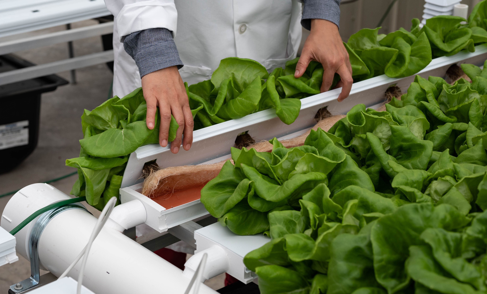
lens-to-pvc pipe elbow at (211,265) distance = 1.153 m
